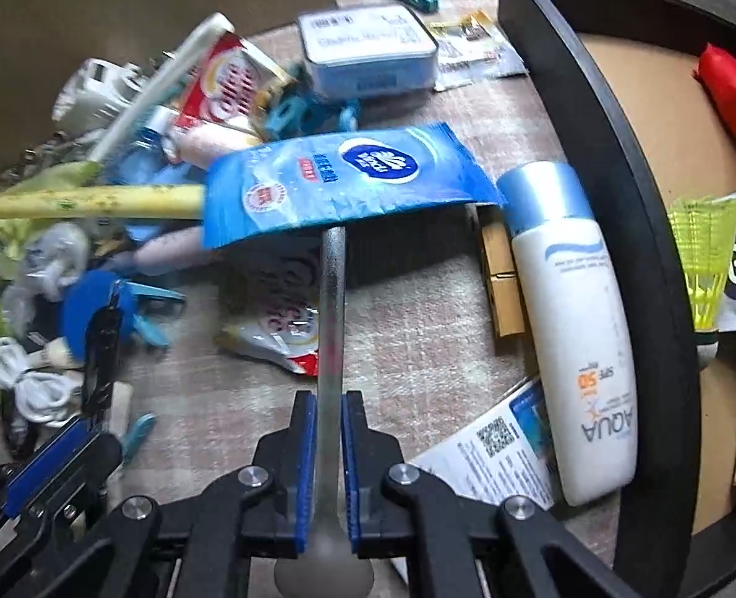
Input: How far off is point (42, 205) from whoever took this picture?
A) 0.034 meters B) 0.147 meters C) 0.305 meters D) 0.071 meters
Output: B
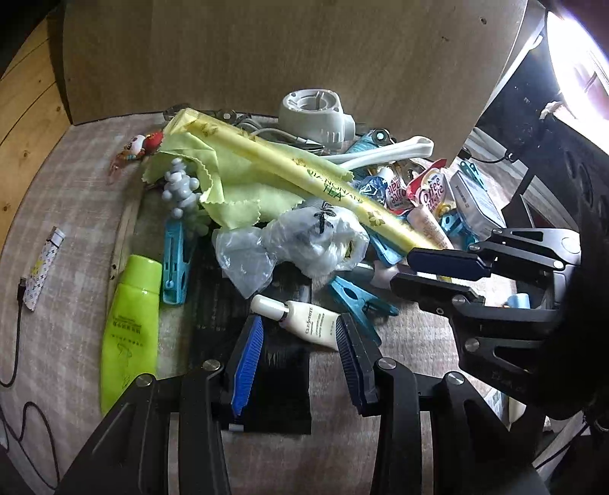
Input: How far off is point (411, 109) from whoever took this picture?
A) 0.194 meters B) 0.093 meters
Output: A
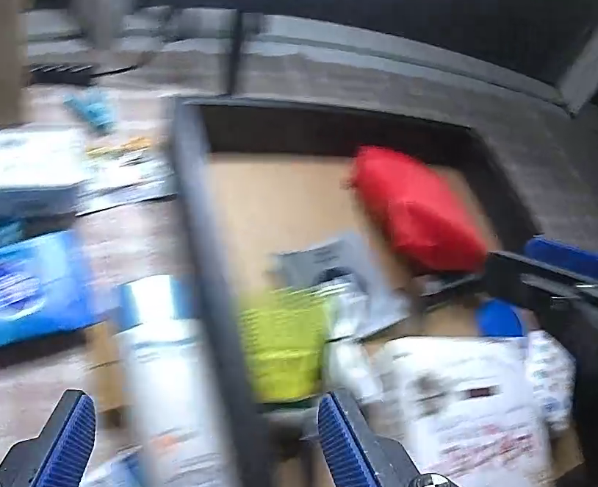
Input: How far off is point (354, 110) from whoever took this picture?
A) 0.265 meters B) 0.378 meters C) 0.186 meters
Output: B
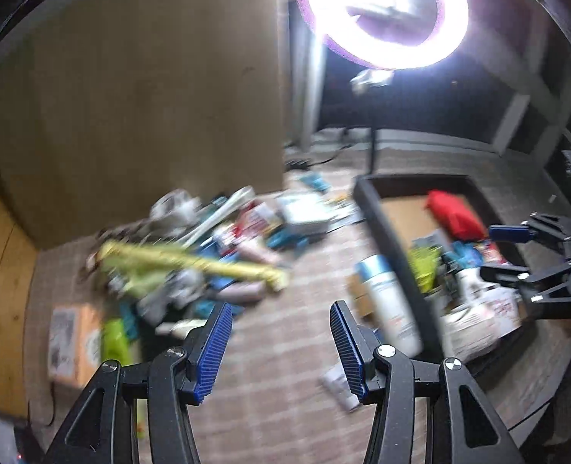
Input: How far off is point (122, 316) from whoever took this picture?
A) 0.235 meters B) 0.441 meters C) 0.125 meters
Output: A
